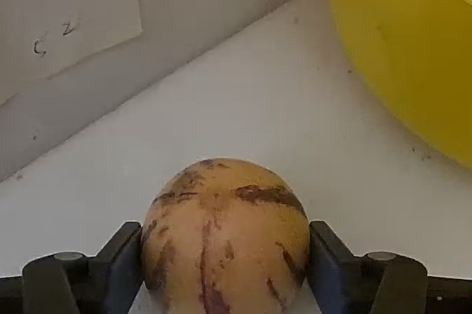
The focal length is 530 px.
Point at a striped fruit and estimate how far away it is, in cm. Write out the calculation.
Pixel: (224, 246)
Opposite edges: (142, 240), (308, 252)
Size in pixels = sqrt((308 - 142)^2 + (252 - 240)^2) = 166 px
Real size ≈ 4.2 cm
Depth = focal length * real size / size in pixels = 530 * 4.2 / 166 = 13.4 cm
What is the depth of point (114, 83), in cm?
20.2
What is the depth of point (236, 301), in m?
0.12
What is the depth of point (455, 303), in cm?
8.4
